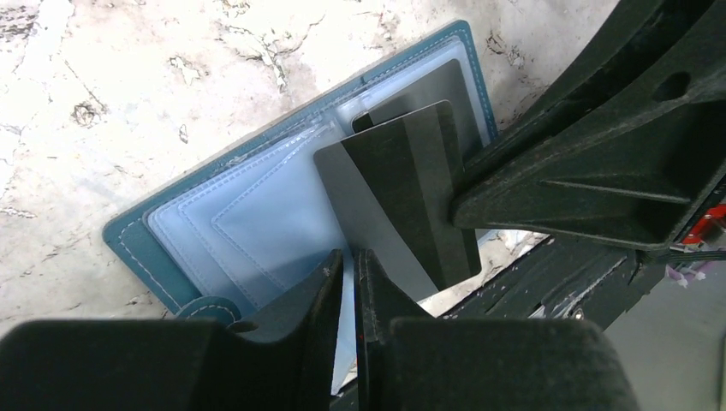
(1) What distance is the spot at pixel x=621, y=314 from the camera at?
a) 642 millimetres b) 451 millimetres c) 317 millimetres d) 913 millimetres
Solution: c
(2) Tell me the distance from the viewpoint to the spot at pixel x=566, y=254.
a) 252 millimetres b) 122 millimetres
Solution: a
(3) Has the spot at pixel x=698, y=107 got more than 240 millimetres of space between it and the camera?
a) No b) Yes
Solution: a
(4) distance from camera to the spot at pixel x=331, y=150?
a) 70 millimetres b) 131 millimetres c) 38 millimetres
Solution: b
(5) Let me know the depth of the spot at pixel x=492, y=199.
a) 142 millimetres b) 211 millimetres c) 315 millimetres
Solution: a
